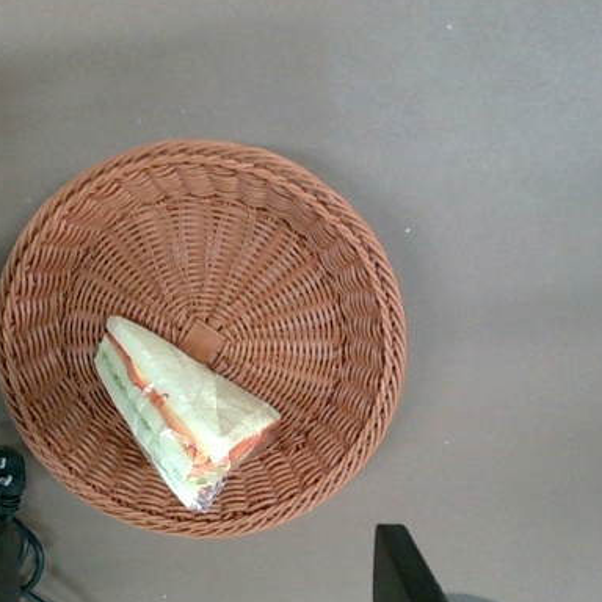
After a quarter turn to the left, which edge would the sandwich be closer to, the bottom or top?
bottom

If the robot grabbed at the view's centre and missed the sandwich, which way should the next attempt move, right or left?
left

